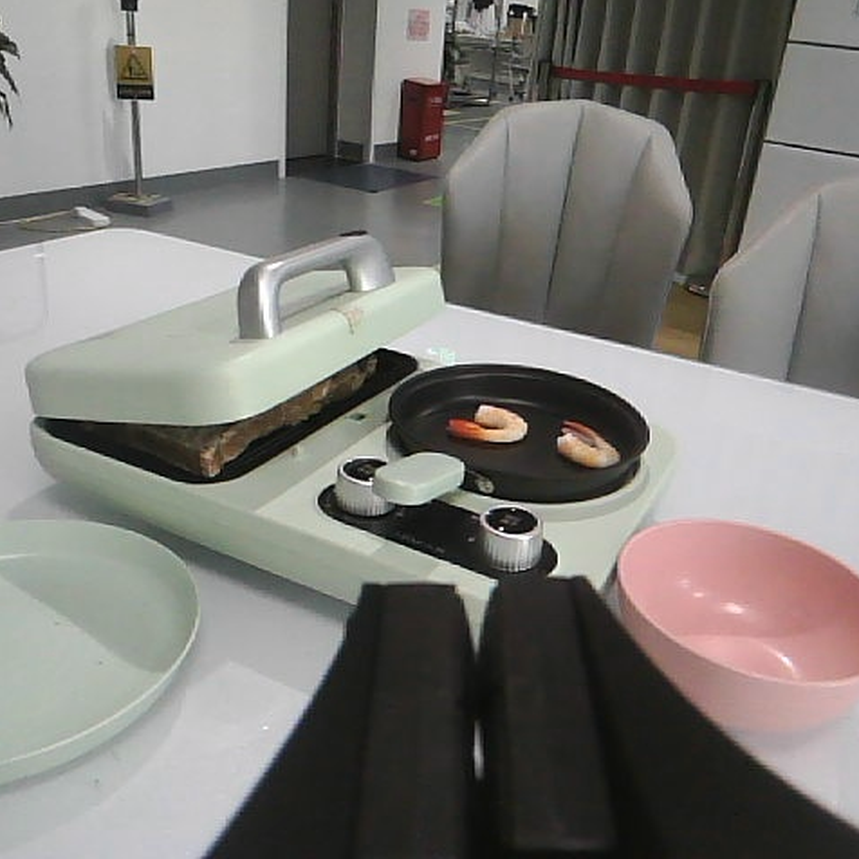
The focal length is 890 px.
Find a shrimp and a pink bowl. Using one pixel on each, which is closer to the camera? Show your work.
Shrimp: at (493, 424), depth ≈ 58.3 cm
Pink bowl: at (767, 632), depth ≈ 48.3 cm
Depths: 48.3 < 58.3
Closer: pink bowl
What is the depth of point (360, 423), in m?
0.569
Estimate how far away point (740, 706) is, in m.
0.402
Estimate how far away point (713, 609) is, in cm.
48.4
